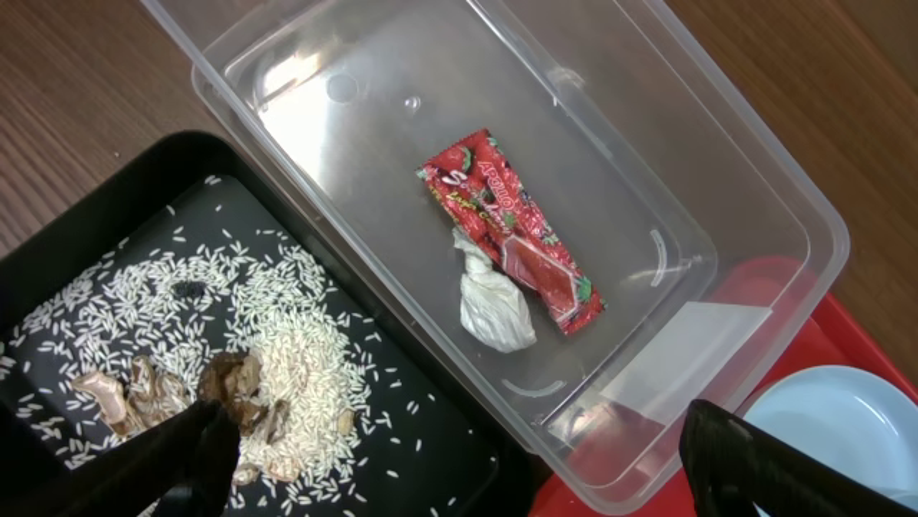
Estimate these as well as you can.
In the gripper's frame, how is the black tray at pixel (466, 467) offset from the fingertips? In the end effector's own frame, reaching the black tray at pixel (466, 467) takes a move of 0.4 cm to the right, 16.0 cm down and 12.3 cm forward.
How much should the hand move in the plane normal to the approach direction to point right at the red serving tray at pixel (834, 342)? It's 26.8 cm to the right and 12.6 cm down in the gripper's frame.
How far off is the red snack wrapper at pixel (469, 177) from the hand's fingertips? 20.2 cm away.
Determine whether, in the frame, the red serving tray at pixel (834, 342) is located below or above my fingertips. The red serving tray at pixel (834, 342) appears above the fingertips in the frame.
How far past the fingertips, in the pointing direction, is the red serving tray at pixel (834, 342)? Close to 20.0 cm.
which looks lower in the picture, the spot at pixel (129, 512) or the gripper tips In the picture, the spot at pixel (129, 512) appears lower than the gripper tips.
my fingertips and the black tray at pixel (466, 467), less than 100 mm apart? No.
